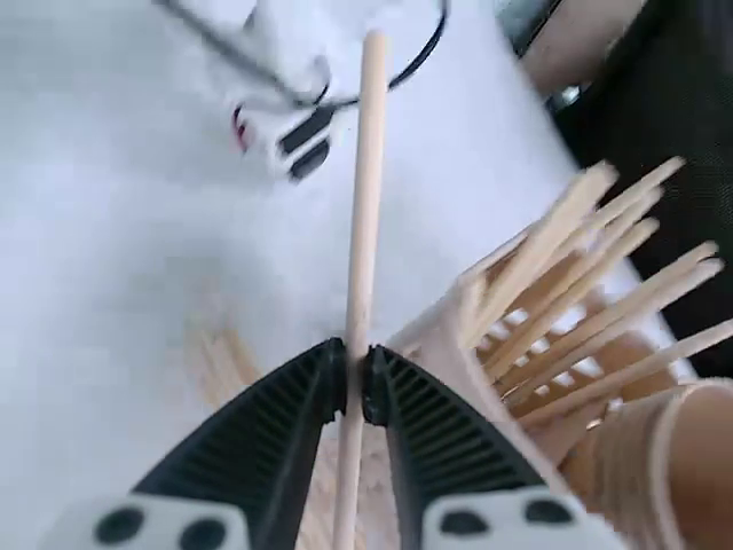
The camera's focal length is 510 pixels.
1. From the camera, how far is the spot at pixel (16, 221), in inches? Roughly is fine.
10 in
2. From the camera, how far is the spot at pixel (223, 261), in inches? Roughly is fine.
12 in
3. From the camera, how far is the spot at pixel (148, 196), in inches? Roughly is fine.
12 in
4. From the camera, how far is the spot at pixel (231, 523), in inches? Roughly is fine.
3 in
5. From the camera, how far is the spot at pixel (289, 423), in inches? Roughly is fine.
4 in
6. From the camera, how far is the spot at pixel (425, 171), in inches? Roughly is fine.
16 in
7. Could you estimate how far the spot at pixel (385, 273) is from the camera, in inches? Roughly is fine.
14 in
